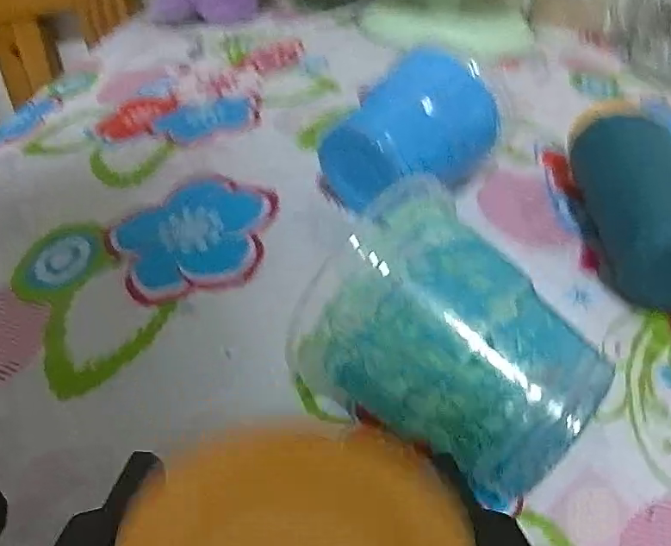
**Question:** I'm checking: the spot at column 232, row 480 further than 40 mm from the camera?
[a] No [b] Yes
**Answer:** b

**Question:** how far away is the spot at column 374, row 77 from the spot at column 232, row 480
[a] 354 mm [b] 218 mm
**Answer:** a

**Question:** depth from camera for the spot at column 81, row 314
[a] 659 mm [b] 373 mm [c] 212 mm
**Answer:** c

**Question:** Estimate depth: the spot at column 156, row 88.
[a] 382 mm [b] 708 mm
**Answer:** a

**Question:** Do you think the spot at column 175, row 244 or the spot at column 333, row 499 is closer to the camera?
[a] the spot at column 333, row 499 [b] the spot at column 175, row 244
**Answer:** a

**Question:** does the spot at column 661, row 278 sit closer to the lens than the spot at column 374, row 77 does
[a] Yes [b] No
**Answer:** a

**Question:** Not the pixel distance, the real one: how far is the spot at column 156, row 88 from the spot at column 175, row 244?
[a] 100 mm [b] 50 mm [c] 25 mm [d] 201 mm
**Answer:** d

